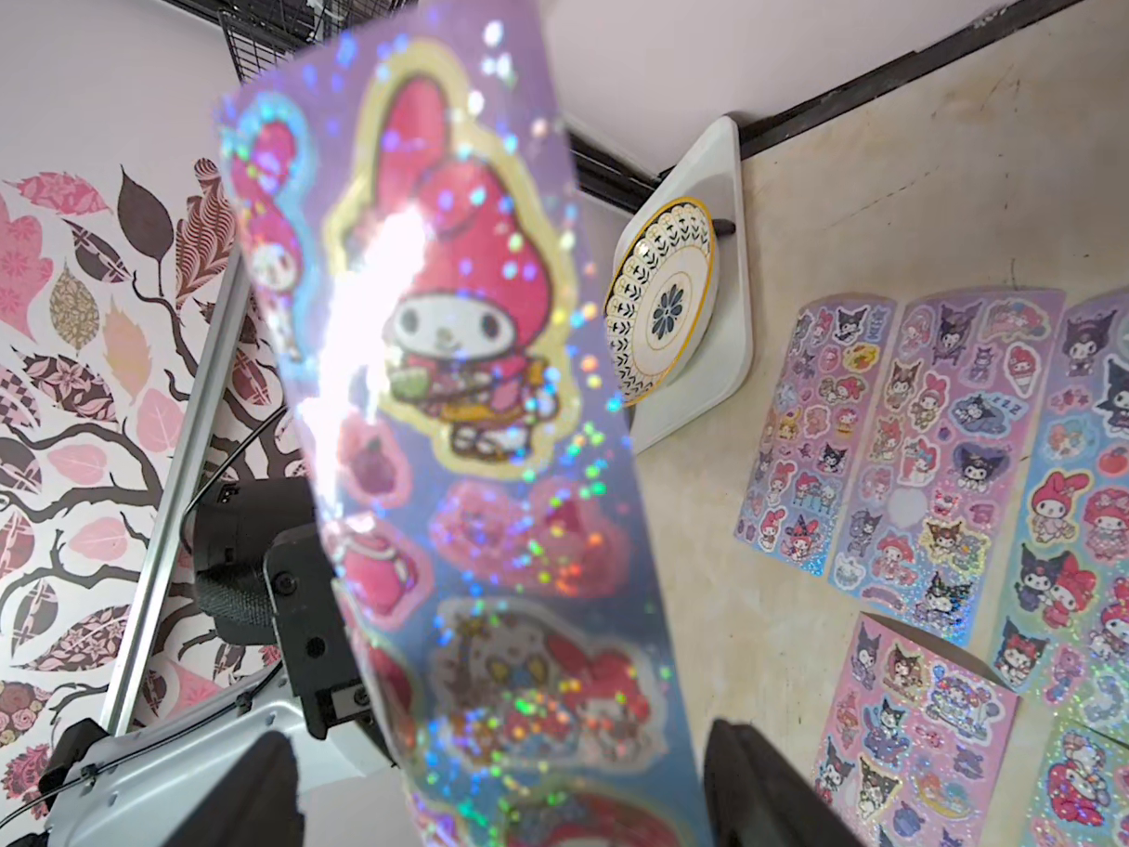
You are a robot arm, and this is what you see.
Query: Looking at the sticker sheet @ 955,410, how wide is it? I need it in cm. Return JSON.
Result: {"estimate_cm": 8.0}
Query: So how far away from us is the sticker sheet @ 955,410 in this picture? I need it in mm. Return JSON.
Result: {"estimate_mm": 332}
